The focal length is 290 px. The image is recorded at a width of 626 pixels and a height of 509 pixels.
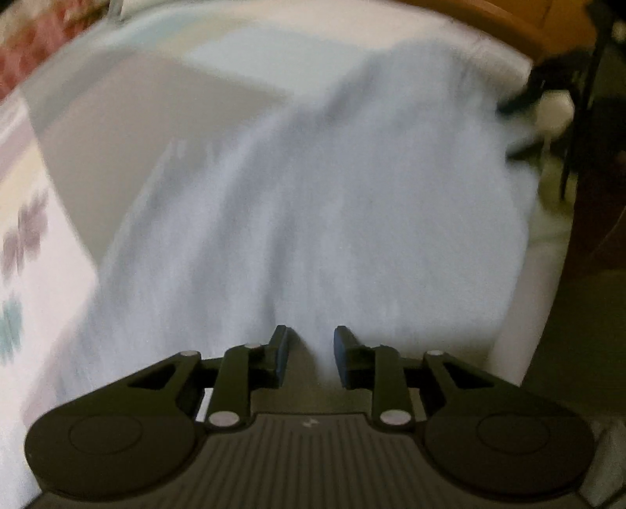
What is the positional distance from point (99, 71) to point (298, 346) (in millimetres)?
578

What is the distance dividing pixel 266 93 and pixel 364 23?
267 millimetres

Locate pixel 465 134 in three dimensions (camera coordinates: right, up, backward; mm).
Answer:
(136, 115, -213)

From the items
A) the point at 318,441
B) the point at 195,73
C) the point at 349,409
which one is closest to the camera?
the point at 318,441

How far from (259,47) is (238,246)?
30.3cm

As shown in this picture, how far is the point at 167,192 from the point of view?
0.189 meters

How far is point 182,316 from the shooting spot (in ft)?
0.523

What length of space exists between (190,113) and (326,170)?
163mm

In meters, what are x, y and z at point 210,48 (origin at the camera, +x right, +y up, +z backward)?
(-0.144, 0.307, -0.313)

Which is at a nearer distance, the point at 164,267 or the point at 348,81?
the point at 164,267

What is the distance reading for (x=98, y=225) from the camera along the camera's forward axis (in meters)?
0.195

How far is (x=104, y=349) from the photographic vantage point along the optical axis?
0.490 feet

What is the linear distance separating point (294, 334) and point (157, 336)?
84mm

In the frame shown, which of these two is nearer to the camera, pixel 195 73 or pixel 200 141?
pixel 200 141

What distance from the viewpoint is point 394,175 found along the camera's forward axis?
196 mm

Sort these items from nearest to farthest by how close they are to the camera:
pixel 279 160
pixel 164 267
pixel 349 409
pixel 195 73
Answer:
pixel 349 409 < pixel 164 267 < pixel 279 160 < pixel 195 73

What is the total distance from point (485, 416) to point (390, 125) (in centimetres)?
22.1

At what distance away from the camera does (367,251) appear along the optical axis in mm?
173

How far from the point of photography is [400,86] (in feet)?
0.738

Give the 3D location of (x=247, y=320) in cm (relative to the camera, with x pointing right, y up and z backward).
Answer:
(-3.5, -3.1, -15.8)

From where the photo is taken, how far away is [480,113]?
0.731 feet

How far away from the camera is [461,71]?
22.2cm

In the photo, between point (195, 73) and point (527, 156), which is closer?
point (527, 156)
